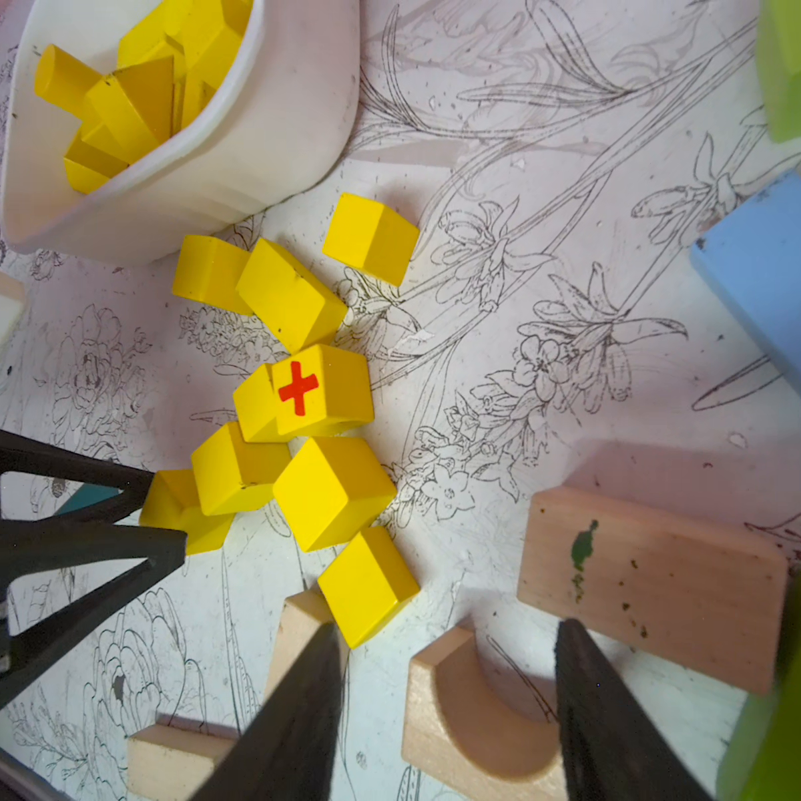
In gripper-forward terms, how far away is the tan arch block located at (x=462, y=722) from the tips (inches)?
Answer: 0.8in
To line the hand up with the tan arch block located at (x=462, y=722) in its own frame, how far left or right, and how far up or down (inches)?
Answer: Right 0.2in / down 2.4in
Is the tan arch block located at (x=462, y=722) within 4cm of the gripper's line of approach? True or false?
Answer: False
